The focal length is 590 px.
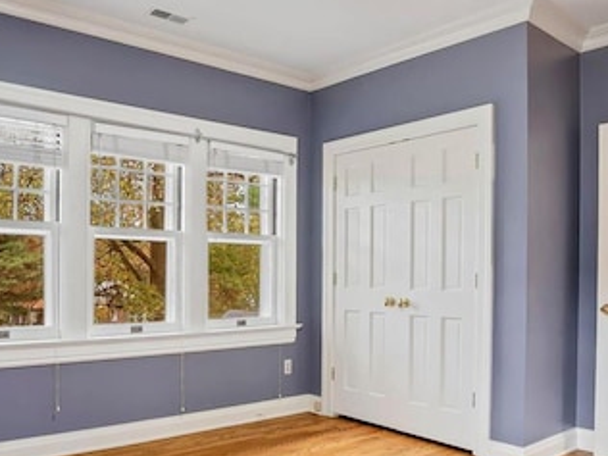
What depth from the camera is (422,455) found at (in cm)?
364

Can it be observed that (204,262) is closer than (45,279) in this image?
No

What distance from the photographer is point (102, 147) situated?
3.67 meters

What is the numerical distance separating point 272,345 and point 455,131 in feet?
6.56

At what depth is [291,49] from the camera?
4.24 metres

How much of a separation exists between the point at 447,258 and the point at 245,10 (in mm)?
1980

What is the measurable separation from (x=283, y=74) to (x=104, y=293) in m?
2.18

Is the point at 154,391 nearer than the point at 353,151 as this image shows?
Yes

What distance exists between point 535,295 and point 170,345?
90.5 inches

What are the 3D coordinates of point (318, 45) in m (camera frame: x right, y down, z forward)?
(0.08, -1.24, 4.19)

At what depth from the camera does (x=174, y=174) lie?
13.4 feet

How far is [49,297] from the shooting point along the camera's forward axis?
343cm

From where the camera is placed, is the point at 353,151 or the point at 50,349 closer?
the point at 50,349

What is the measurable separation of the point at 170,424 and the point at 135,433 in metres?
0.26

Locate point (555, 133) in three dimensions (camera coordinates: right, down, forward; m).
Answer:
(1.50, -0.56, 3.83)

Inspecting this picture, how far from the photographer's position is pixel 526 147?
3.61 metres

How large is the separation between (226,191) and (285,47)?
1.09m

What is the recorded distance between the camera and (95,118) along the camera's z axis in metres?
3.64

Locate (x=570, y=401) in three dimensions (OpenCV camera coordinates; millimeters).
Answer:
(1676, 1113, 3880)

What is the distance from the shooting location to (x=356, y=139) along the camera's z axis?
14.7 feet

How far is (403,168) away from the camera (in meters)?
4.18
